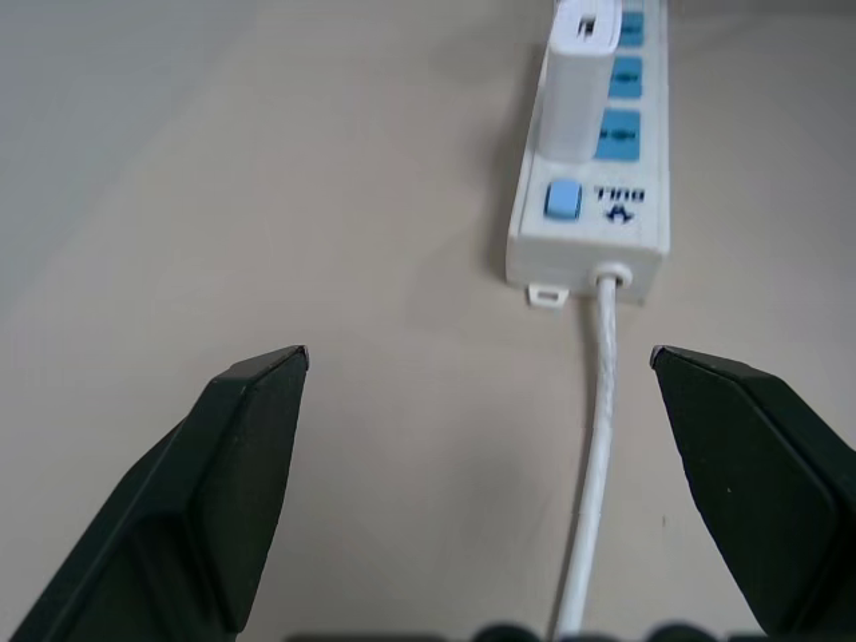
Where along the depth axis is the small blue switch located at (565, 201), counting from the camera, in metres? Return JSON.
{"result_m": 0.194}
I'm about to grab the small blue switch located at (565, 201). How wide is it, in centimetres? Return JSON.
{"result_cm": 1.3}
